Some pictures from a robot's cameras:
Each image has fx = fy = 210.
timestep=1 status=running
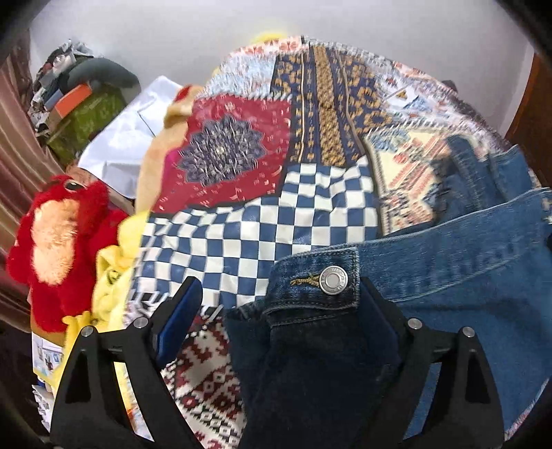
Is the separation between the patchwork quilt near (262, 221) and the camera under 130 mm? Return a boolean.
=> false
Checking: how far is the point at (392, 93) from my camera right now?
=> around 289 mm
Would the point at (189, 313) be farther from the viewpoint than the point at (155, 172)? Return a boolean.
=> false
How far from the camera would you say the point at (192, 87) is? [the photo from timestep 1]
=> around 331 mm
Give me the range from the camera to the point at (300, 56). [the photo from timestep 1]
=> around 318 mm
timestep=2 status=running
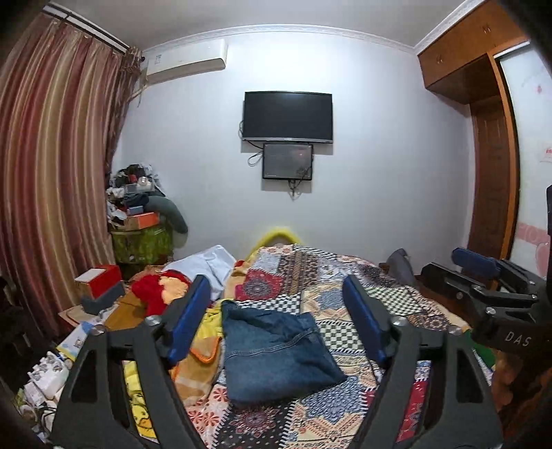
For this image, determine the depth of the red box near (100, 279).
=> around 784 mm
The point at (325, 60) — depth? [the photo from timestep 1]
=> around 304 mm
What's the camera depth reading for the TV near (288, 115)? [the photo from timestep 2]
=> around 1552 mm
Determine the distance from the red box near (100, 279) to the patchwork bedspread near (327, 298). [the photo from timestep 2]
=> around 1101 mm
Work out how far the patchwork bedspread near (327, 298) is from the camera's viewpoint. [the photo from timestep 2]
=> around 666 mm
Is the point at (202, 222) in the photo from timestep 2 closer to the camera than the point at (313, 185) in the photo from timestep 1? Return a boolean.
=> false
